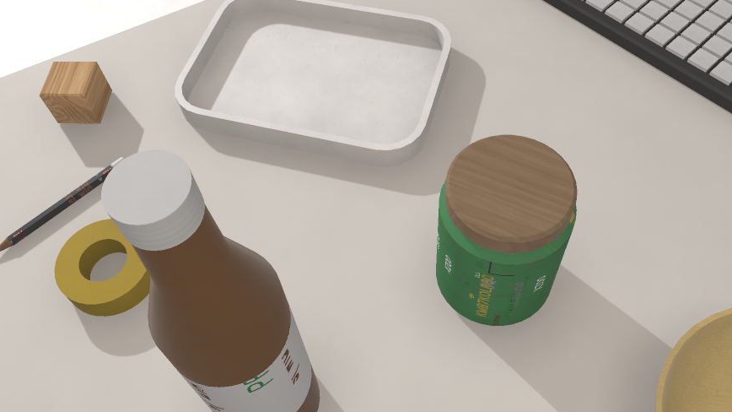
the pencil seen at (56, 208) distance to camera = 19.8 in.
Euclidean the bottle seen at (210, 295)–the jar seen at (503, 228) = 6.2 in.
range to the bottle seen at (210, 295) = 10.6 in.
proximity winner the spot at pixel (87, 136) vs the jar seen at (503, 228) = The jar seen at (503, 228).
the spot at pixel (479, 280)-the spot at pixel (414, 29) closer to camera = The spot at pixel (479, 280).
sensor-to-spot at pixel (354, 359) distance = 17.1 in.
